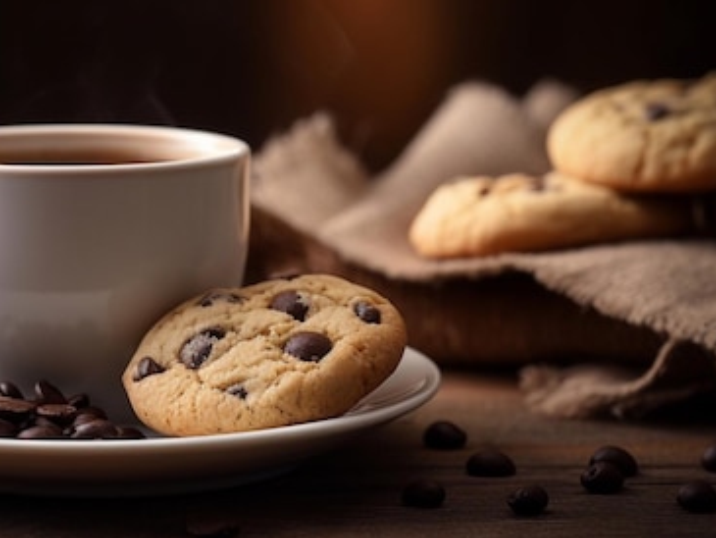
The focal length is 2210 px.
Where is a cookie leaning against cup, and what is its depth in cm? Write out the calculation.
Location: (263, 356)
Opposite edges: (124, 385), (405, 324)
Apparent size = sqrt((405 - 124)^2 + (385 - 324)^2) = 288 px
Physical size: about 6.4 cm
Depth = focal length * physical size / apparent size = 2210 * 6.4 / 288 = 49.1 cm
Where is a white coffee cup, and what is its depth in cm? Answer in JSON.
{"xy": [40, 246], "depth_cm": 52.0}
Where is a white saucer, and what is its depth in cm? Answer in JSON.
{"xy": [71, 460], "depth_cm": 46.3}
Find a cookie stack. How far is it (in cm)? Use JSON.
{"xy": [650, 175], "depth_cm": 61.0}
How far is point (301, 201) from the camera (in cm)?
74.8
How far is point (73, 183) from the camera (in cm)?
51.6
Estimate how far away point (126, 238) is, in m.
0.52
